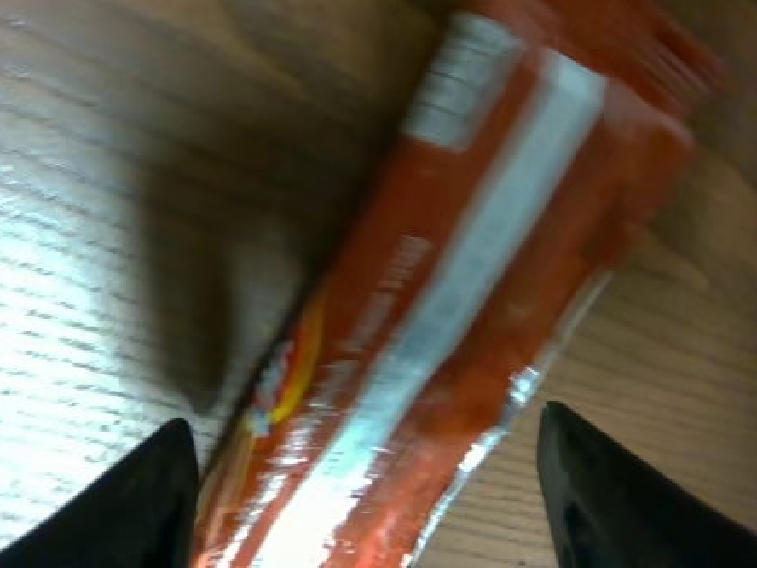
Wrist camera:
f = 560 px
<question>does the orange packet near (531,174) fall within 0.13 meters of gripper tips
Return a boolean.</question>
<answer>True</answer>
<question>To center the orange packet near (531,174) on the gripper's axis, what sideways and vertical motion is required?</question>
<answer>Right: 0.032 meters, then up: 0.044 meters</answer>
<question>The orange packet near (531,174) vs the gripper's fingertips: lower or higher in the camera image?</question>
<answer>Higher</answer>
